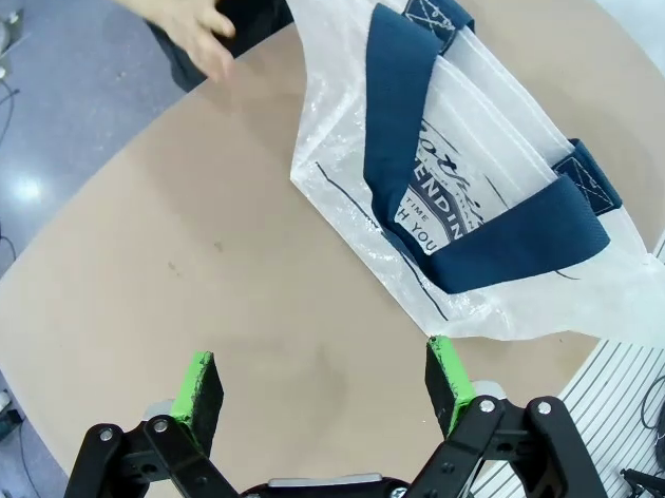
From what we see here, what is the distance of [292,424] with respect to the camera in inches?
15.07

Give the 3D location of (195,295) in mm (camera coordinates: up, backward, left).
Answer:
(-52, -403, 151)

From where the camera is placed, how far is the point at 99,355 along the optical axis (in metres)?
0.39

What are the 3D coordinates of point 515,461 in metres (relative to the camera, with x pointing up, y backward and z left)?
(-0.062, -0.091, -0.054)

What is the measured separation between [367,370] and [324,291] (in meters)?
0.10

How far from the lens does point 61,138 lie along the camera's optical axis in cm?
136.9

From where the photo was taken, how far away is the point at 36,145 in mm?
1359

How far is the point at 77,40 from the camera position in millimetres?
1468

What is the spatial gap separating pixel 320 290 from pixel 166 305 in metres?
0.17

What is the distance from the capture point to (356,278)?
16.22 inches

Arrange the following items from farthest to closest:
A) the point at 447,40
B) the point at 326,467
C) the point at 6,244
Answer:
the point at 6,244, the point at 326,467, the point at 447,40

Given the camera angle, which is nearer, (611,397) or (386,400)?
(386,400)

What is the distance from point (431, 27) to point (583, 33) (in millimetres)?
572

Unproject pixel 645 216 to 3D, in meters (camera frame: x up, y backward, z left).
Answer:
(0.050, -0.436, -0.471)

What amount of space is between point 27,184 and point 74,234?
1.42m

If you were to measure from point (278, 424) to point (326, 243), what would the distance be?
0.677 feet

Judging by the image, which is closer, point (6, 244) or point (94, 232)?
point (94, 232)

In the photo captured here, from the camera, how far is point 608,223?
15.5 cm

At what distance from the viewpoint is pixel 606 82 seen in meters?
0.47

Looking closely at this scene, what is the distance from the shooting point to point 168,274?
406 mm

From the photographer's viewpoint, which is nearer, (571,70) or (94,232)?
(94,232)

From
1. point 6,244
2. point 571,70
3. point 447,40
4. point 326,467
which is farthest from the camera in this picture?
point 6,244

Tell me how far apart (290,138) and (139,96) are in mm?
1357
